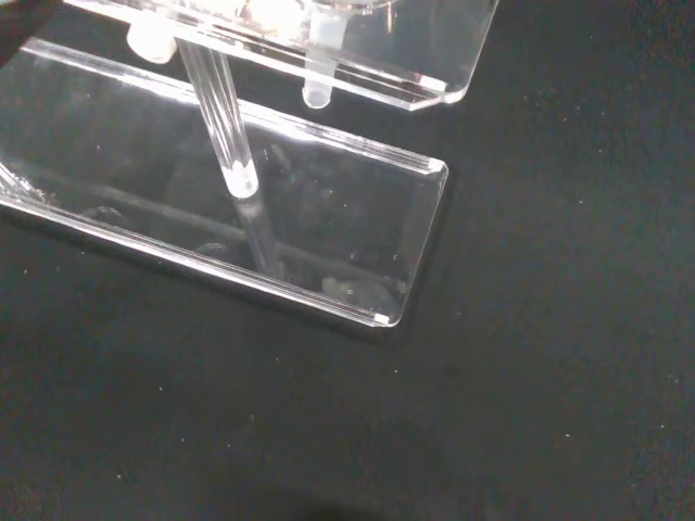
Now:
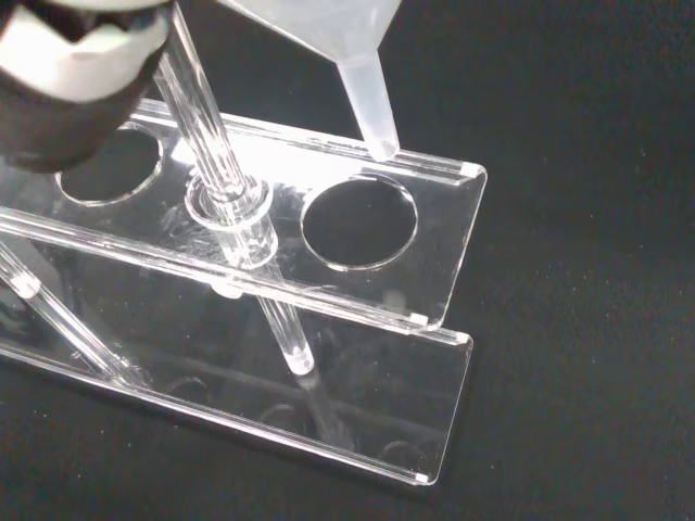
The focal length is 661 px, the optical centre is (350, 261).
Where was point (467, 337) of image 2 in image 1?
[442, 164]
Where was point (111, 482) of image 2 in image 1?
[2, 311]
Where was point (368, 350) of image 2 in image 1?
[323, 175]
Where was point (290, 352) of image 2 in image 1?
[230, 166]
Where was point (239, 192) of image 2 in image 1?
out of view
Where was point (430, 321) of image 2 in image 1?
[449, 89]
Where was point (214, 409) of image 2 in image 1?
[132, 233]
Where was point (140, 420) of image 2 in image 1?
[39, 241]
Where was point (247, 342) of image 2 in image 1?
[174, 156]
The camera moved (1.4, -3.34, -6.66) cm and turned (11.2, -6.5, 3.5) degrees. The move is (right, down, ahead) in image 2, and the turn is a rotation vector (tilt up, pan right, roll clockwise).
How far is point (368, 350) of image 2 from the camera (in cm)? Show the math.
In image 1: (323, 175)
Lens distortion: small
Without the rotation = (323, 175) rotated by (-11.2, 6.5, -3.5) degrees = (397, 304)
Shift in y = 304 - 350 = -46 px
Pixels from centre = 304 - 261 = 43 px
Depth = (focal length * move down - pixels from centre * move ahead) / shift = (661 * (-3.34) - 43 * (-6.66)) / (-46) = (-2207.74 - (-286.38)) / (-46) = -1921.36 / (-46) = 41.8 cm
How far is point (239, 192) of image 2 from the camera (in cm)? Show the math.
In image 1: out of view, so can't triangulate
Depth ≈ 26.9 cm
